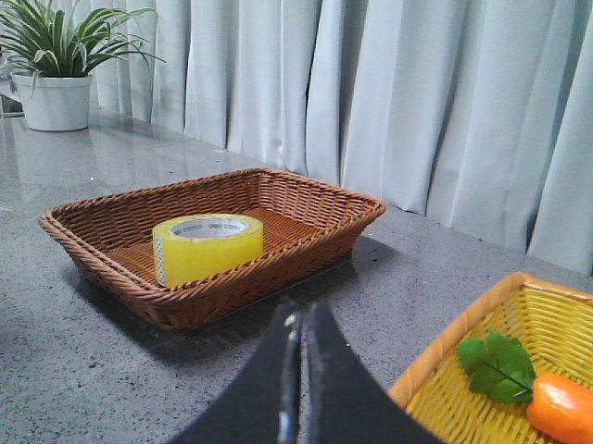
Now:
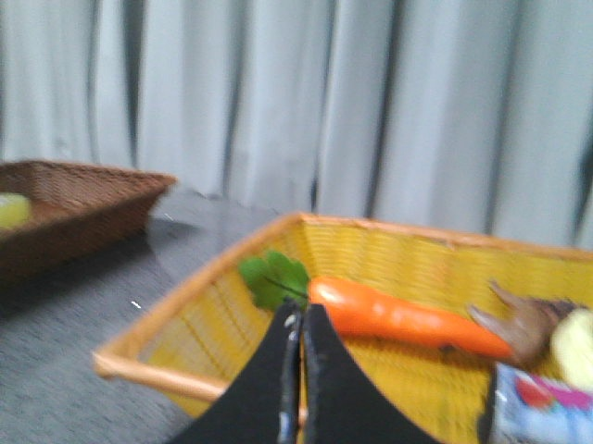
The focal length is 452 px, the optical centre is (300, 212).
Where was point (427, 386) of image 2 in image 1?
out of view
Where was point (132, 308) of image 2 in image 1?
hidden
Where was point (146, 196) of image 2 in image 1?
[358, 227]
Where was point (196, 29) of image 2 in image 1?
[418, 43]
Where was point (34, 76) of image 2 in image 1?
[262, 81]
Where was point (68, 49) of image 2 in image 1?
[293, 60]
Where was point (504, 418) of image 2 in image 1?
out of view
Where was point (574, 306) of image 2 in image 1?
out of view
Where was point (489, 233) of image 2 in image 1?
out of view
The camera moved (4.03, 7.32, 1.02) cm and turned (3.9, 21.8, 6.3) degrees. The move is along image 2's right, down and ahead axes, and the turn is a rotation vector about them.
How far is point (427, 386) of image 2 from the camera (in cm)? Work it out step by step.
Match in image 1: out of view, so can't triangulate
Depth by eye ≈ 29.3 cm
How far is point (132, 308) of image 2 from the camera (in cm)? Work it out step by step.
Match in image 1: hidden, so can't triangulate
Depth by eye ≈ 37.3 cm
